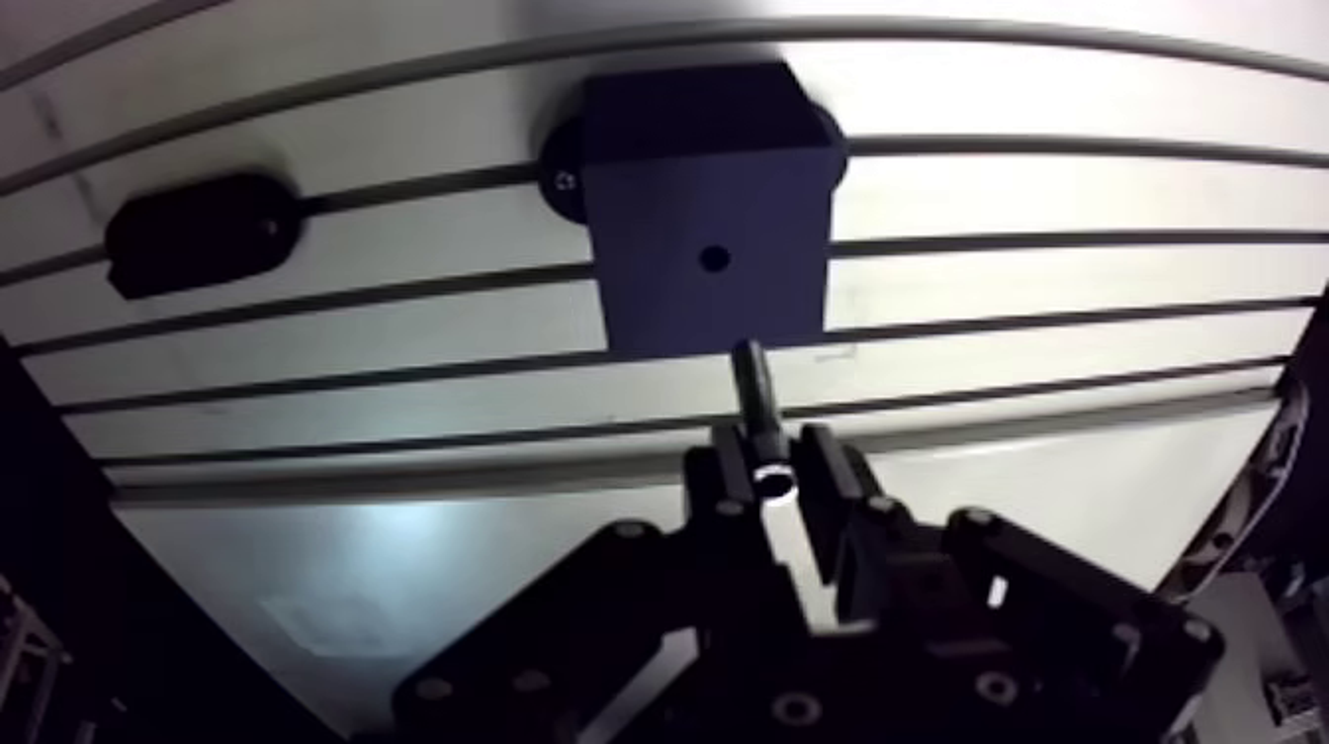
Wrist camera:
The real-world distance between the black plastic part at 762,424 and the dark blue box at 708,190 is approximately 7.6 cm.
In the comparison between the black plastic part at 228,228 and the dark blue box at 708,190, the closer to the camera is the dark blue box.
